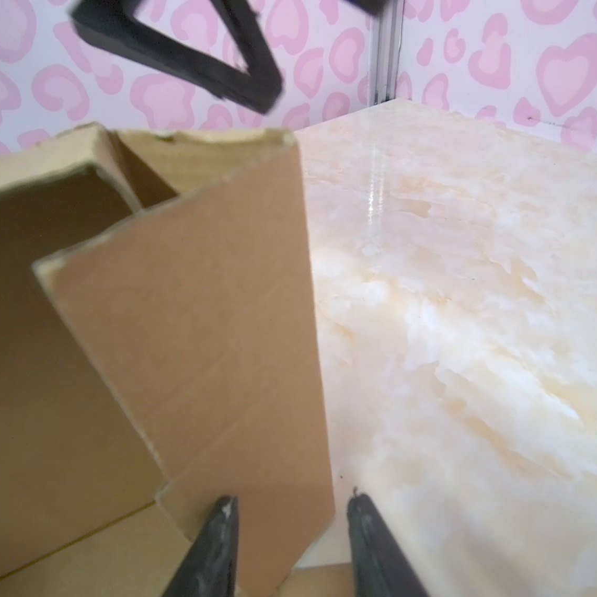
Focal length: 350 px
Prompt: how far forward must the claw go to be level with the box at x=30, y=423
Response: The forward offset of the box from the gripper's fingertips along the gripper's pointing direction is 27 millimeters.

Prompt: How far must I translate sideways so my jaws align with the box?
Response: Measured sideways from the fingers, the position of the box is 88 millimeters to the left.

